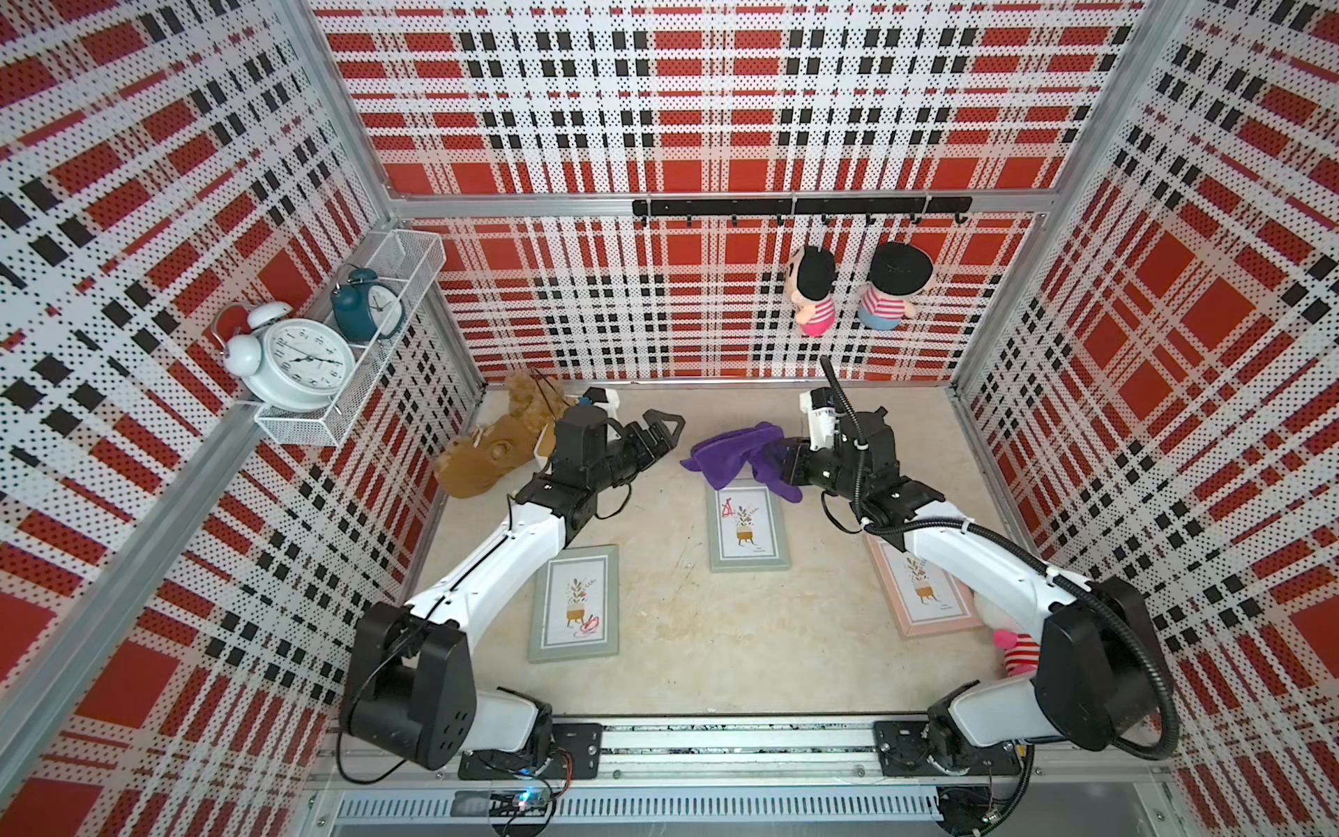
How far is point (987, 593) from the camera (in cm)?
52.0
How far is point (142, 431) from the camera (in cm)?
52.4
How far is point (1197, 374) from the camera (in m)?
0.683
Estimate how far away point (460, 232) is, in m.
0.972
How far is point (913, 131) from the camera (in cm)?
84.4
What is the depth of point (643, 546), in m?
0.971
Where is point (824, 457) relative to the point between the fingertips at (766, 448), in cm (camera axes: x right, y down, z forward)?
7.0, 1.0, -10.6
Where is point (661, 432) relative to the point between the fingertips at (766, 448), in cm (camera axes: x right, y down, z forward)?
-16.3, -2.7, -10.3
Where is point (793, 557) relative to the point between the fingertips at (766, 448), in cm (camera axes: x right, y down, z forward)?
6.5, 20.5, 11.0
